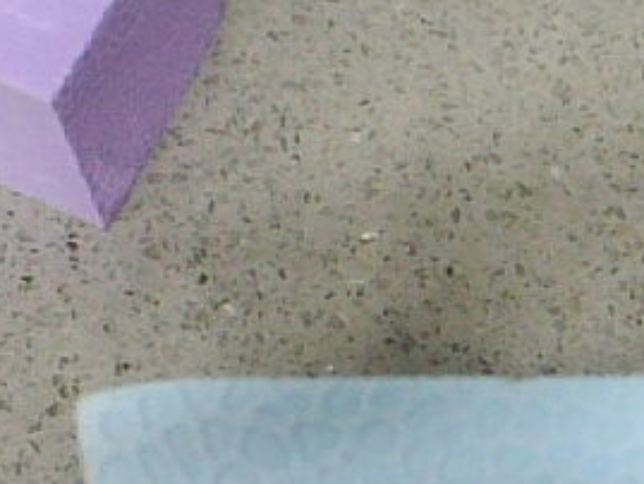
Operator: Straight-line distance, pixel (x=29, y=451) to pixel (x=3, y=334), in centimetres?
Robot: About 2.6 centimeters, straight-line.
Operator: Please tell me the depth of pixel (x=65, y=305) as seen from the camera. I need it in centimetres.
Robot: Looks like 25.9 centimeters.
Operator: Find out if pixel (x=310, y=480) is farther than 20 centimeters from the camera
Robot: No
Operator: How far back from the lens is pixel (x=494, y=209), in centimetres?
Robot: About 26.9 centimeters from the camera.
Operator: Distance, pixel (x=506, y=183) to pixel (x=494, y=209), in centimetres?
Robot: Somewhere around 0.7 centimeters.
